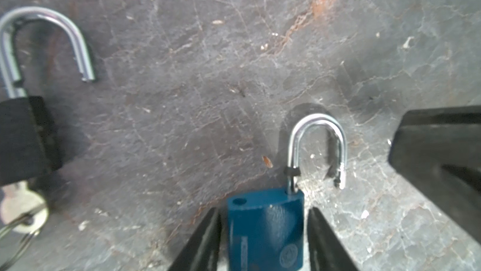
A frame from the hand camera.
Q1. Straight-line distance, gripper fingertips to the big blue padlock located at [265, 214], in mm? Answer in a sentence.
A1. The distance from the fingertips to the big blue padlock located at [265, 214] is 9 mm.

